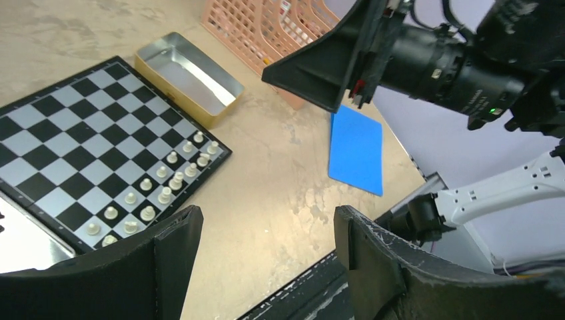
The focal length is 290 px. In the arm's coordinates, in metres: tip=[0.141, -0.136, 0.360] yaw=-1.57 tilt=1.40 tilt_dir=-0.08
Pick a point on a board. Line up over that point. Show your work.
Board: pixel (92, 133)
Spot straight below the gripper: (177, 292)
Gap right in the image ≈ -0.175 m
Gap up in the image ≈ 0.218 m
Image right, in the arm's axes = (cos(yaw), sin(yaw)) = (cos(-1.57), sin(-1.57)) = (0.001, -1.000)
Image up, in the arm's axes = (-sin(yaw), cos(yaw)) = (1.000, 0.001)
Move = gap right · image right + gap up · image up = -0.175 · (0.001, -1.000) + 0.218 · (1.000, 0.001) = (0.218, 0.175) m
New position = tip + move = (0.141, -0.136) + (0.218, 0.175) = (0.359, 0.039) m
Length of the move = √(0.218² + 0.175²) = 0.280 m
Already lined up (within 0.02 m)? 0.280 ≥ 0.02, so no
